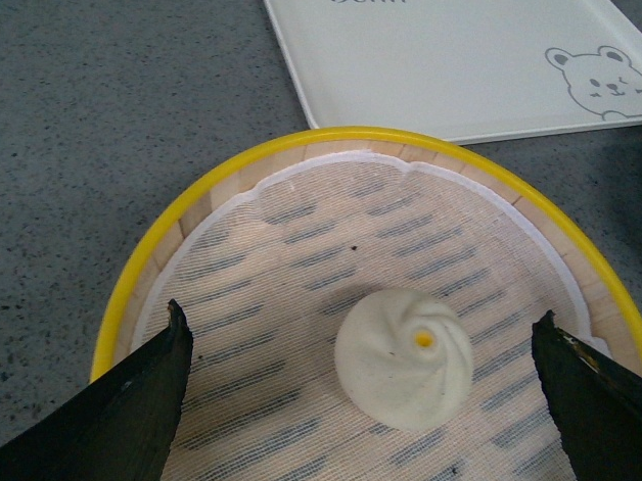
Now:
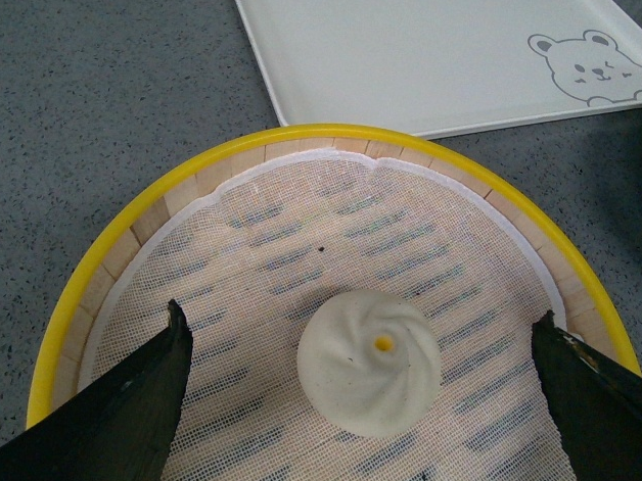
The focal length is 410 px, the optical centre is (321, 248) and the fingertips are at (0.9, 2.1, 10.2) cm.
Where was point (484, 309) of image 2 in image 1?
[509, 312]
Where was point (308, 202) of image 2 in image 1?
[341, 202]
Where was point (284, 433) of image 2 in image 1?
[321, 424]
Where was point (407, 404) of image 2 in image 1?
[444, 399]
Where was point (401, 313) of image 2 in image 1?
[438, 311]
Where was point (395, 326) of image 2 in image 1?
[434, 323]
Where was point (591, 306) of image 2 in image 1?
[615, 312]
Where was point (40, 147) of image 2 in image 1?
[75, 138]
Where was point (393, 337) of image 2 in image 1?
[433, 334]
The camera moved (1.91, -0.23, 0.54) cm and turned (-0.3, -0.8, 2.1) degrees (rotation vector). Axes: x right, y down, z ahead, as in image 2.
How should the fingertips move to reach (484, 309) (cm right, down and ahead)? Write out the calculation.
Match in image 1: (509, 312)
Lens distortion: small
Corrected for the turn = (509, 312) rotated by (0.3, 0.8, -2.1) degrees = (518, 303)
Parallax in x = 518 − 484 = 34 px
Pixels from centre = 518 − 321 = 197 px
Depth = (focal length × move right − pixels from centre × move ahead) / parallax = (410 × 1.91 − 197 × 0.54) / 34 = (783.1 − 106.38) / 34 = 676.72 / 34 = 19.9 cm
Right of the camera = (x − centre x) × depth / focal length = (484 − 321) × 19.9 / 410 = 7.9 cm
Down from the camera = (y − centre y) × depth / focal length = (309 − 248) × 19.9 / 410 = 3.0 cm
Offset = (right, down, depth) − fingertips = (7.9, 3.0, 19.9) − (0.9, 2.1, 10.2) = (7.0, 0.9, 9.7) cm
Would the fingertips close on that exact spot? no
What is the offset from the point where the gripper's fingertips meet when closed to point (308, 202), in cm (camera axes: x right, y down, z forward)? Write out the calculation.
Match in image 1: (341, 202)
Lens distortion: small
Corrected for the turn = (341, 202) rotated by (0.3, 0.8, -2.1) degrees = (345, 199)
Parallax in x = 345 − 308 = 37 px
Pixels from centre = 345 − 321 = 24 px
Depth = (focal length × move right − pixels from centre × move ahead) / parallax = (410 × 1.91 − 24 × 0.54) / 37 = (783.1 − 12.96) / 37 = 770.14 / 37 = 20.8 cm
Right of the camera = (x − centre x) × depth / focal length = (308 − 321) × 20.8 / 410 = -0.7 cm
Down from the camera = (y − centre y) × depth / focal length = (202 − 248) × 20.8 / 410 = -2.3 cm
Offset = (right, down, depth) − fingertips = (-0.7, -2.3, 20.8) − (0.9, 2.1, 10.2) = (-1.6, -4.4, 10.6) cm
Would the fingertips close on that exact spot? no
